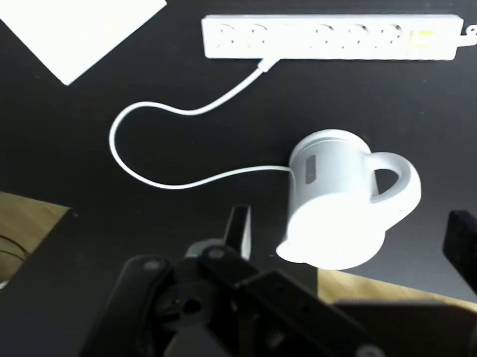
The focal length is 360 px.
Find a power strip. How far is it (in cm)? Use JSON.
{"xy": [242, 36], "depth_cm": 48.4}
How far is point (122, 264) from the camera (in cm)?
74.9
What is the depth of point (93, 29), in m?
0.51
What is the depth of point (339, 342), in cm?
7.2
